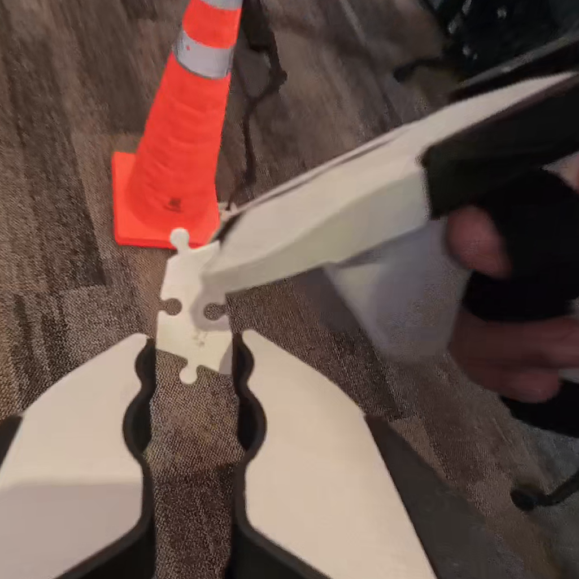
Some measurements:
> i need the depth for the spot at (285,443)
I need it in centimetres. Round it. Format: JSON
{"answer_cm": 8}
> Given the orange traffic cone at (185,123) and the spot at (243,217), return the one farther from the camera. Format: JSON
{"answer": "orange traffic cone at (185,123)"}
> Which of the spot at (95,174) or the spot at (124,12) is the shorter distance from the camera? Format: JSON
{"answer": "spot at (95,174)"}
